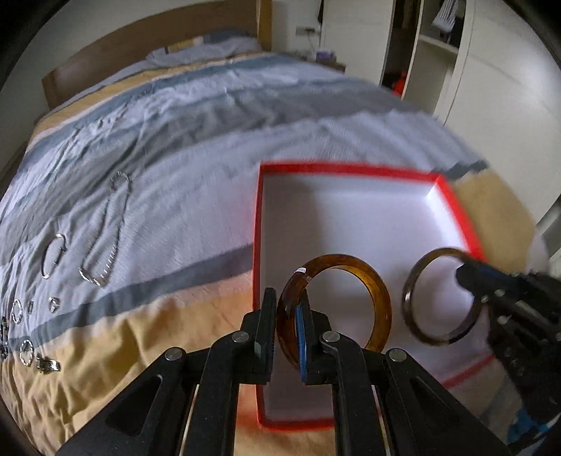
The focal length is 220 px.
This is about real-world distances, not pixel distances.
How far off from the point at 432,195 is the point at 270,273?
20.9 centimetres

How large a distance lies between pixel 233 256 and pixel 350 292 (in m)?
0.100

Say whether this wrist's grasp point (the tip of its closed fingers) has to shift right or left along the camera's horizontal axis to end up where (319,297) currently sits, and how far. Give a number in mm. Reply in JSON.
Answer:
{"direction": "right", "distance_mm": 27}

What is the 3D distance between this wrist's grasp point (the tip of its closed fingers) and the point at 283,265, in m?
0.048

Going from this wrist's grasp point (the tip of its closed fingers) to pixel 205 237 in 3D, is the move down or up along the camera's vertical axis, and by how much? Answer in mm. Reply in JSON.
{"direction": "up", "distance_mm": 36}

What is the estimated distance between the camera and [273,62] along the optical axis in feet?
2.339

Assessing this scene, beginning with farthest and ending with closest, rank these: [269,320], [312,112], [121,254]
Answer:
[312,112] → [121,254] → [269,320]

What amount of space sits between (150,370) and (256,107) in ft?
1.361

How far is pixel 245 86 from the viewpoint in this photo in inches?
17.91

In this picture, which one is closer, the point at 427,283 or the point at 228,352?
the point at 228,352

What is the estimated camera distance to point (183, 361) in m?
0.063

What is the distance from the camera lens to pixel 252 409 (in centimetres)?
11.2

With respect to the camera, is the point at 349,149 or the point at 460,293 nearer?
the point at 460,293

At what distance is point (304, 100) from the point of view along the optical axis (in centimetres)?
37.6

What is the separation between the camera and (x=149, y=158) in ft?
0.864

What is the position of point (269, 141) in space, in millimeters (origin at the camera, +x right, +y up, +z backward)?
(-21, 130, -269)

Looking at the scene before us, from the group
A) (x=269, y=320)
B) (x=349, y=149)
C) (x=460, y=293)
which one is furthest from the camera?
(x=349, y=149)

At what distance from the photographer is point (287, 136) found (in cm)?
27.8

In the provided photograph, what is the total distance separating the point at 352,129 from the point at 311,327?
0.317 meters

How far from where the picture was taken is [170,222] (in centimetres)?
19.8

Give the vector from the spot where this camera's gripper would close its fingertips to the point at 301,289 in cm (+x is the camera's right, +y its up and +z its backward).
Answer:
(0.9, 0.8, 2.0)

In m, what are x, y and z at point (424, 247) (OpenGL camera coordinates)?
(0.141, -0.008, -0.186)

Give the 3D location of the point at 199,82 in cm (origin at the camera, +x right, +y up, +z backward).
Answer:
(-28.3, 51.4, -53.4)

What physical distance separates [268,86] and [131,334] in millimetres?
574

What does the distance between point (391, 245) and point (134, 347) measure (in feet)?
0.799

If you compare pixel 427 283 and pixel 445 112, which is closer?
pixel 427 283

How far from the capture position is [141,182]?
235 mm
